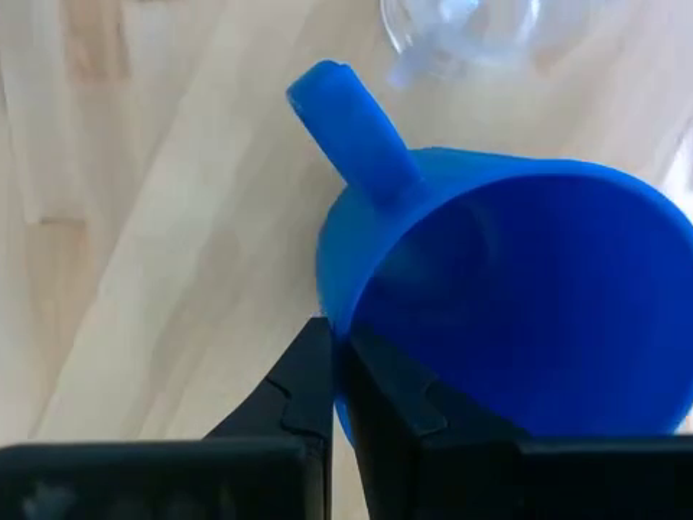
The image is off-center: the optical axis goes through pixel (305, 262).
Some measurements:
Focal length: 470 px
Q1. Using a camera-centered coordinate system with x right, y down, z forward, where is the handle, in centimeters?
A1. (0.6, -3.3, 9.9)

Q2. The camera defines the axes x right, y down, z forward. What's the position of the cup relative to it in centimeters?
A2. (7.1, 0.2, 15.2)

